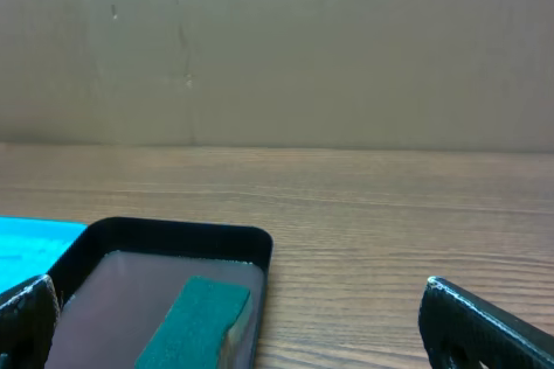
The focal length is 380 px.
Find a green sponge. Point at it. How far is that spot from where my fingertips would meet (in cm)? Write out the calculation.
Where the fingertips would meet: pixel (235, 296), depth ≈ 9.5 cm
Green sponge: pixel (196, 339), depth ≈ 26.5 cm
Ahead = object depth - fingertip depth = 26.5 - 9.5 = 17.0 cm
Right of the fingertips ≈ -2.7 cm
Down from the fingertips ≈ 9.3 cm
Straight-line distance = sqrt(ahead^2 + right^2 + down^2) = sqrt(17.0^2 + (-2.7)^2 + 9.3^2) = 19.6 cm
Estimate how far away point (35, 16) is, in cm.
60.1
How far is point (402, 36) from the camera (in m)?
0.53
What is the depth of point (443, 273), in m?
0.35
